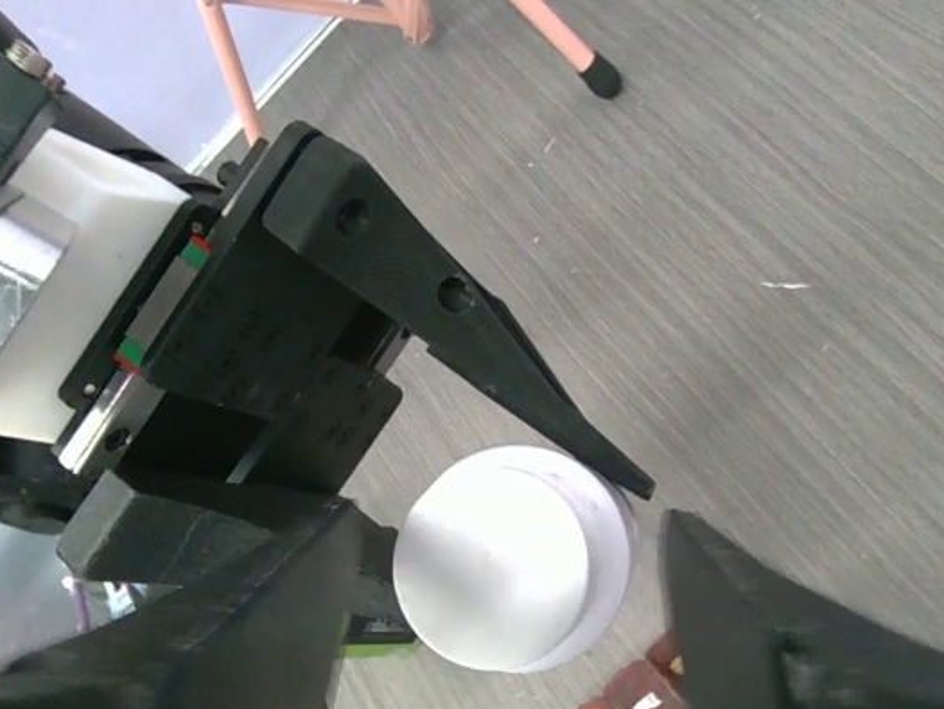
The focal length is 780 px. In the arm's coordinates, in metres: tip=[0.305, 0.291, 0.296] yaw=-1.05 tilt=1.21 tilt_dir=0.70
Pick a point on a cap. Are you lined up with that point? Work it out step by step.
Cap: at (514, 559)
Where the gripper would land if lowered vertically: (501, 521)
Gap right in the image ≈ 0.002 m
Gap up in the image ≈ -0.007 m
Image right, in the arm's axes = (cos(yaw), sin(yaw)) = (cos(-1.05), sin(-1.05)) = (0.498, -0.867)
Image up, in the arm's axes = (-sin(yaw), cos(yaw)) = (0.867, 0.498)
Move = gap right × image right + gap up × image up = 0.002 × (0.498, -0.867) + (-0.007) × (0.867, 0.498) = (-0.005, -0.005) m
Goal = tip + move = (0.305, 0.291) + (-0.005, -0.005) = (0.300, 0.286) m
Distance to move = √((-0.005)² + (-0.005)²) = 0.007 m
Lined up (within 0.02 m)? 0.007 < 0.02, so yes
